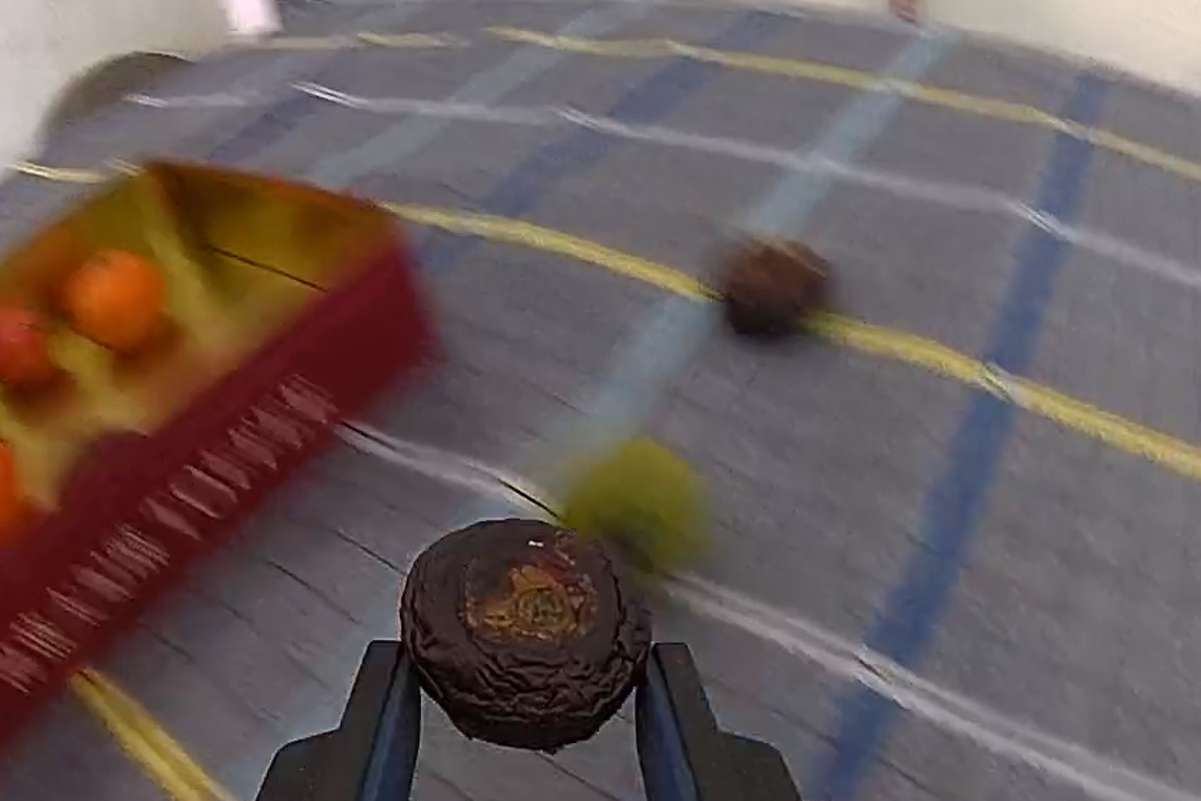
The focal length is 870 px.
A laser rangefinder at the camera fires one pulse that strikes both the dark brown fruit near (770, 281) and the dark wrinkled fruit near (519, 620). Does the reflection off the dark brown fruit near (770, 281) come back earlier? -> No.
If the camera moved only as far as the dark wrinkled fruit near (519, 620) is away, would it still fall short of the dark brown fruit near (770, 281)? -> Yes.
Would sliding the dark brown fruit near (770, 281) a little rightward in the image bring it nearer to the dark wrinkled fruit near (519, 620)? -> No.
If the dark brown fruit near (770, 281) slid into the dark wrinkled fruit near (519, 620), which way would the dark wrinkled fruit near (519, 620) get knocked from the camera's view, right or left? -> Left.
